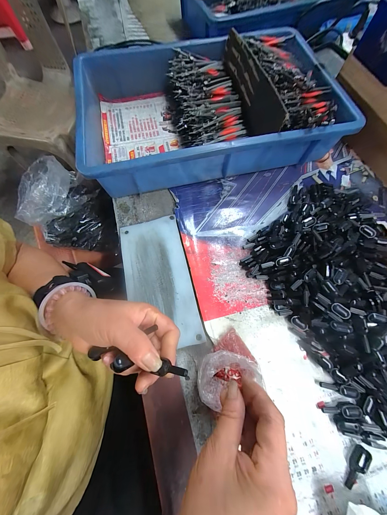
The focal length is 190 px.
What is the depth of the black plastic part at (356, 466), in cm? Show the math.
Edges: (363, 447), (348, 489)
Actual size: about 5.0 cm
Apparent size = sqrt((363 - 348)^2 + (489 - 447)^2) = 45 px
Distance = focal length * actual size / apparent size = 190 * 5.0 / 45 = 21.1 cm
